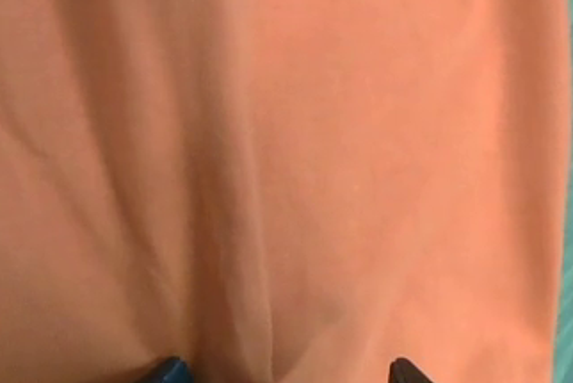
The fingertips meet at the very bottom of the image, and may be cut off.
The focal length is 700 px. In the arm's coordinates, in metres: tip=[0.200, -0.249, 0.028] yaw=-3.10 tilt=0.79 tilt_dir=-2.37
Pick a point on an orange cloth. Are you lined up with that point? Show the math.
Orange cloth: at (91, 113)
Spot straight below the gripper: (245, 345)
Offset right in the image: about -0.028 m
Offset up in the image: about 0.054 m
Image right, in the arm's axes = (cos(yaw), sin(yaw)) = (cos(-3.10), sin(-3.10)) = (-0.999, -0.042)
Image up, in the arm's axes = (-sin(yaw), cos(yaw)) = (0.042, -0.999)
Move = offset right * image right + offset up * image up = -0.028 * (-0.999, -0.042) + 0.054 * (0.042, -0.999) = (0.030, -0.053) m
Target = tip + move = (0.200, -0.249) + (0.030, -0.053) = (0.230, -0.302) m
Distance to move = sqrt(0.030^2 + (-0.053)^2) = 0.061 m
Lined up (within 0.02 m)? 0.061 >= 0.02, so no
